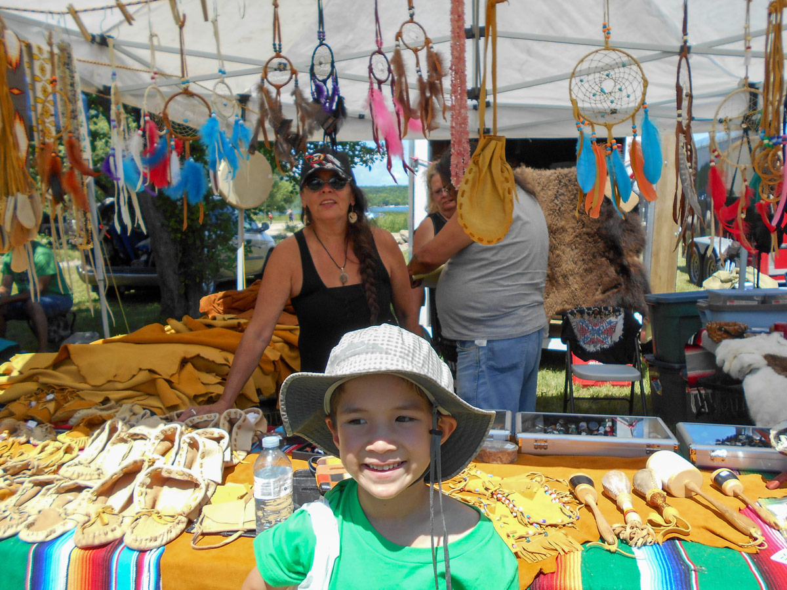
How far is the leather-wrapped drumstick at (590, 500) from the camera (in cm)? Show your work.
Edges: (576, 473), (612, 546)
Real span ≈ 21.5 cm
Span in pixels = sqrt((612 - 576)^2 + (546 - 473)^2) = 81 px
Focal length ≈ 560 px
Depth = focal length * real span / span in pixels = 560 * 21.5 / 81 = 148.6 cm
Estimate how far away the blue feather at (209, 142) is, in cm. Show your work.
Edges: (211, 114), (215, 170)
Real span ≈ 27.5 cm
Span in pixels = sqrt((215 - 211)^2 + (170 - 114)^2) = 56 px
Depth = focal length * real span / span in pixels = 560 * 27.5 / 56 = 275.0 cm
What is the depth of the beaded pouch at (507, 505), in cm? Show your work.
Edges: (470, 465), (571, 552)
Real span ≈ 34.8 cm
Span in pixels = sqrt((571 - 470)^2 + (552 - 465)^2) = 133 px
Depth = focal length * real span / span in pixels = 560 * 34.8 / 133 = 146.5 cm
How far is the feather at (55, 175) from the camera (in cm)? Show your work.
Edges: (53, 152), (56, 204)
Real span ≈ 22.4 cm
Span in pixels = sqrt((56 - 53)^2 + (204 - 152)^2) = 52 px
Depth = focal length * real span / span in pixels = 560 * 22.4 / 52 = 241.2 cm
